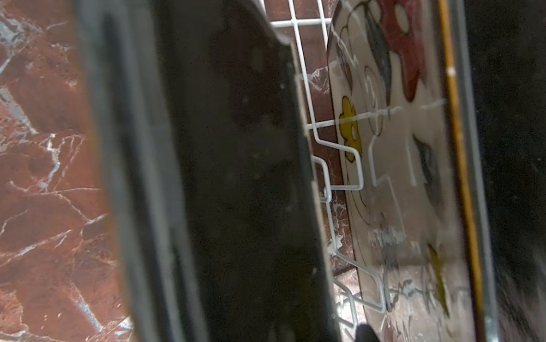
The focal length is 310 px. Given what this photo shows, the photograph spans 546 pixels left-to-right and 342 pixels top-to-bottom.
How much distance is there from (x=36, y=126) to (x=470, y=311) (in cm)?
25.4

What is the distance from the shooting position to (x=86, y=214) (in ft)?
0.75

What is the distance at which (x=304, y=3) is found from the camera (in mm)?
277

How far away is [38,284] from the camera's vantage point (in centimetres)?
22.0

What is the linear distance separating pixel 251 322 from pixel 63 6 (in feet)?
0.80

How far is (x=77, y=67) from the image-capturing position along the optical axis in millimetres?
225

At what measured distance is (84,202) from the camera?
0.746ft

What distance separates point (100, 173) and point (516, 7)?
0.24 m

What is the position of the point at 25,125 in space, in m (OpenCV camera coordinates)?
(-0.156, -0.028, 0.216)

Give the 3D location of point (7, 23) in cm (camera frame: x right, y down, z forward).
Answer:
(-16.5, -8.7, 21.3)

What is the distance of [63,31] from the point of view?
8.75 inches

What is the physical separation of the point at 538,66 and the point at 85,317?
0.913 ft

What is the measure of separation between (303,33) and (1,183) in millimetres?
240

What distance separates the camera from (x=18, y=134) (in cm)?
21.6

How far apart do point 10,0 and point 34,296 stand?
0.18m

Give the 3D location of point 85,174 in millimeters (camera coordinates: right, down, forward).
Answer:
(-126, 2, 227)

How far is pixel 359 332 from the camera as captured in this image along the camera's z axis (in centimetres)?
8.9

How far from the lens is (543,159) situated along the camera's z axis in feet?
0.28
